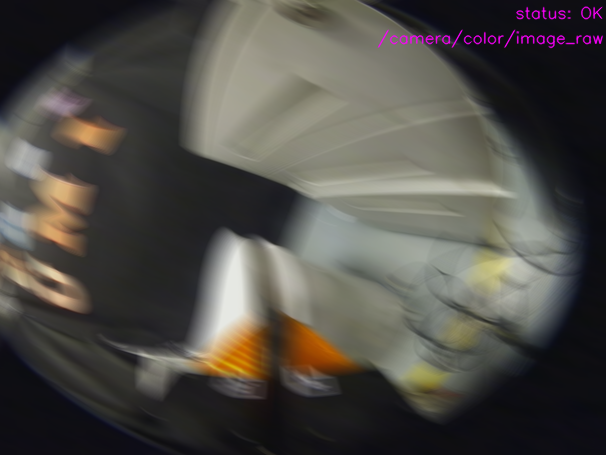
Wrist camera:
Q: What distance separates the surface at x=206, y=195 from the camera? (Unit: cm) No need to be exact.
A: 78
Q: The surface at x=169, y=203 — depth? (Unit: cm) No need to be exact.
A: 69
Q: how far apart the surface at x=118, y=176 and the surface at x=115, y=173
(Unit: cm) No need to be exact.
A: 3
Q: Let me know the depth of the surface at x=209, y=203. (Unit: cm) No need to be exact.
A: 79
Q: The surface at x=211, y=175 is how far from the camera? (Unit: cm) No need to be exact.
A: 77
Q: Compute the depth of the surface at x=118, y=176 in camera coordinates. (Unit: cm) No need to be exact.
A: 53
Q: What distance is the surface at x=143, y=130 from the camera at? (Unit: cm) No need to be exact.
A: 53
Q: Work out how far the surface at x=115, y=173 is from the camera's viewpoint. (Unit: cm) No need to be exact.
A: 52
